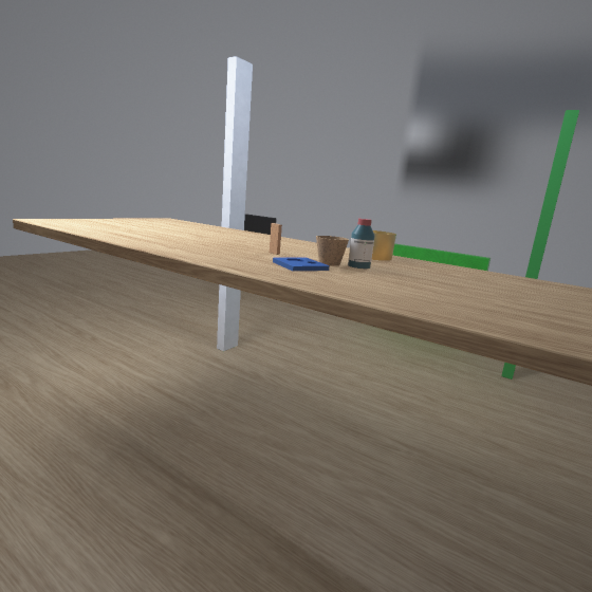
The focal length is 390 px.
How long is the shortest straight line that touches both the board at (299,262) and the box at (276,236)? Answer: 9.7 cm
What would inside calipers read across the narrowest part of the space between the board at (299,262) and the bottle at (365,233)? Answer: 8.2 cm
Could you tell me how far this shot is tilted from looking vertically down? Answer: 75°
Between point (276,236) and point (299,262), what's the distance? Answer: 16.8 cm
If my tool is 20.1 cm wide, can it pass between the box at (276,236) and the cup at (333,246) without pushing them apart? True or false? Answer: False
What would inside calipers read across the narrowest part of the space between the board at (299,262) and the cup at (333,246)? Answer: 2.0 cm
